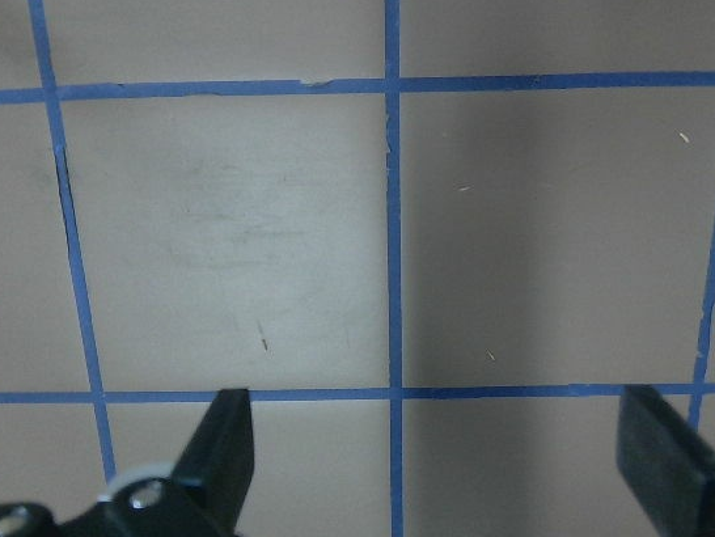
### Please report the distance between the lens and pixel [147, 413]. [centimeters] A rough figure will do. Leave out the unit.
51

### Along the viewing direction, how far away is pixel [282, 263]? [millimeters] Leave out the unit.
464

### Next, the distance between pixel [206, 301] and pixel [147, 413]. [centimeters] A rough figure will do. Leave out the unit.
11

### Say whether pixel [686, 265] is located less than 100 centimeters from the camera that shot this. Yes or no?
yes

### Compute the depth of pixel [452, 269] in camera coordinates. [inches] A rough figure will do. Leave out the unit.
18

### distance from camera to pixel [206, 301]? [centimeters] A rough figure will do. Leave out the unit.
48

